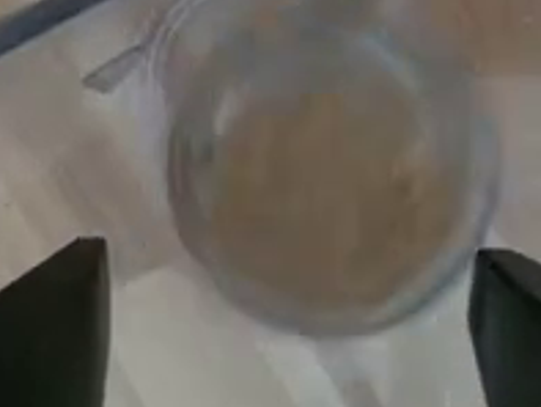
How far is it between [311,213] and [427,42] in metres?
0.04

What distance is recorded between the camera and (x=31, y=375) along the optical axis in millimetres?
74

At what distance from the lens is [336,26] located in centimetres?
15.6

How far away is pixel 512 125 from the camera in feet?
0.52

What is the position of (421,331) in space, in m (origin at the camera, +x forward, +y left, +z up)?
(0.182, -0.030, -0.025)

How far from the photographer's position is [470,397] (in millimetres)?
188

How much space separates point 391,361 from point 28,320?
11.7 centimetres

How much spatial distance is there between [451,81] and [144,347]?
0.290 feet

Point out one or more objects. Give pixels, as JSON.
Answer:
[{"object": "clear glass container", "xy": [325, 169]}]

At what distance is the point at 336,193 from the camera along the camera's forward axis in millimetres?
171

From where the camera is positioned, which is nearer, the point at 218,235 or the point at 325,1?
the point at 325,1

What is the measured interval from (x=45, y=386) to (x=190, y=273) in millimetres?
107

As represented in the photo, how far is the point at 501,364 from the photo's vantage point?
0.10 metres

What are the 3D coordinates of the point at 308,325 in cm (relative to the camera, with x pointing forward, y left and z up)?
(18.6, -0.8, -2.5)

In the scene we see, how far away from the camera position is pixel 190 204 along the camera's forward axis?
6.98 inches

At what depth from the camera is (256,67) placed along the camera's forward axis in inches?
6.36

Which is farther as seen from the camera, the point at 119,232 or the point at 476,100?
the point at 119,232

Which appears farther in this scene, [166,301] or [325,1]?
[166,301]
